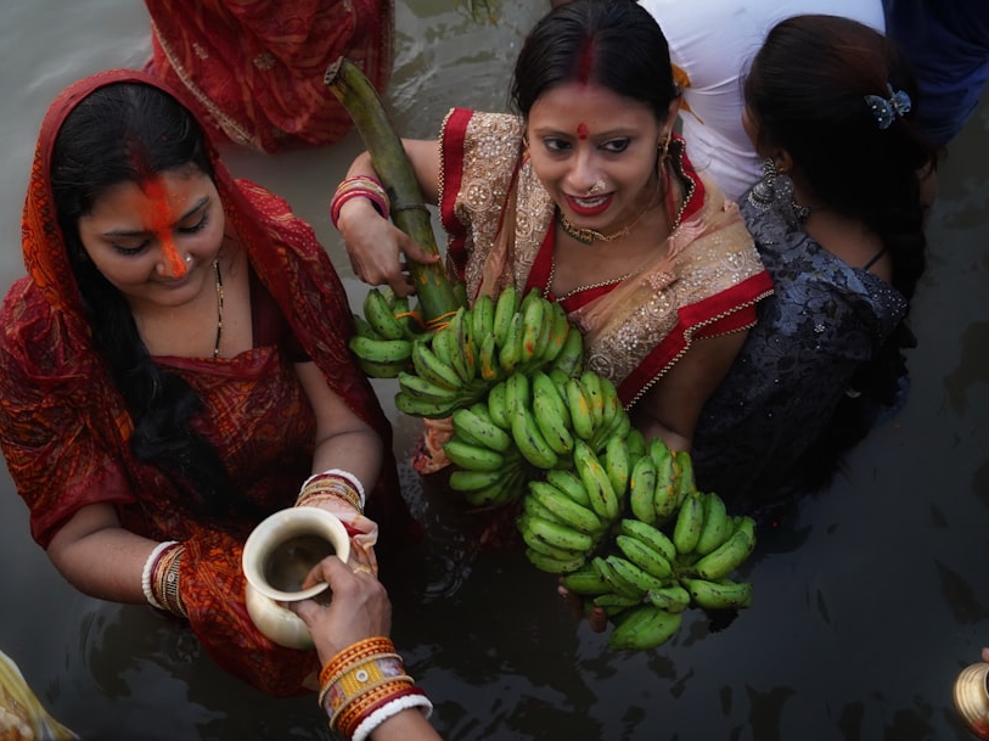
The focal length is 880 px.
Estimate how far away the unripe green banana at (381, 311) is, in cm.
260.2
